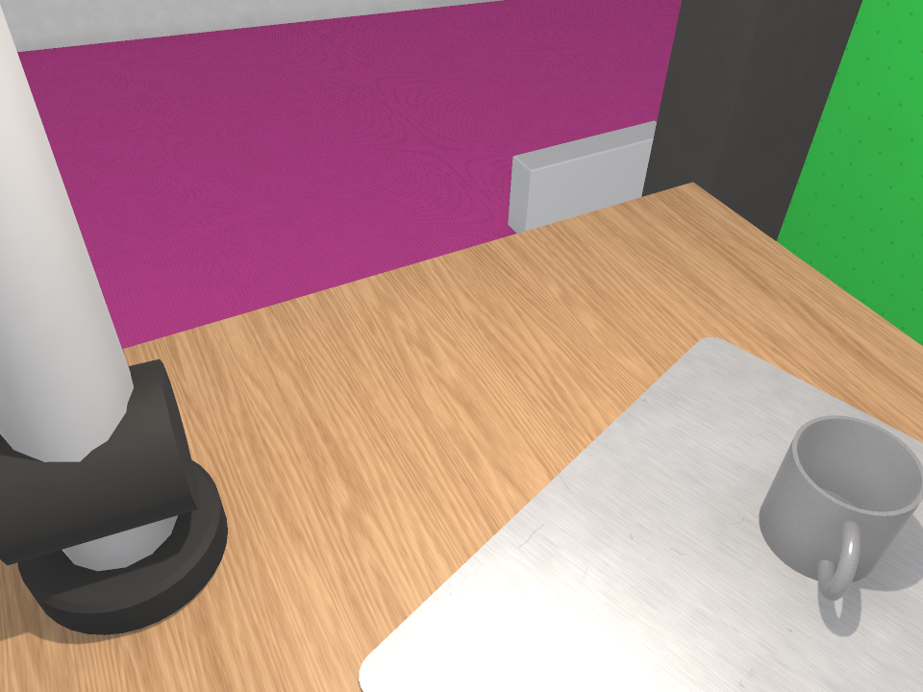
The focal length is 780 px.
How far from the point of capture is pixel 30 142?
34.9 centimetres

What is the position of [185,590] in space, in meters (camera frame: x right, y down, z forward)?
(-0.177, 0.157, 0.498)

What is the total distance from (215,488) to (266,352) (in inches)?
6.91

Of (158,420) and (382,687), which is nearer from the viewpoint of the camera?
(158,420)

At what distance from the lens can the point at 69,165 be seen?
2378 mm

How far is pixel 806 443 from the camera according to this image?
0.546 metres

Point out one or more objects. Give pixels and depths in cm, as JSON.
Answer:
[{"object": "mug", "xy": [853, 479], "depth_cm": 56.2}]

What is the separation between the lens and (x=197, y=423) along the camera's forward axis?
626mm

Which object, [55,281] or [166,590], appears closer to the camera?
[55,281]

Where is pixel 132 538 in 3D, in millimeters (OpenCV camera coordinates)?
(-203, 119, 479)

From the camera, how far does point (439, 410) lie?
2.103 feet

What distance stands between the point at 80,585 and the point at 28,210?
0.248 metres

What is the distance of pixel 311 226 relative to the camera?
216.5 centimetres

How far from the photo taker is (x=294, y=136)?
2.540 meters

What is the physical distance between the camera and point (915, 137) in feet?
2.868

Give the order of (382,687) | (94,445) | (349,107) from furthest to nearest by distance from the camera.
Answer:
(349,107)
(382,687)
(94,445)

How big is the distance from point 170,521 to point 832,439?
1.495 feet

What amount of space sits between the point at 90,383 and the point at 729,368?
0.509 meters
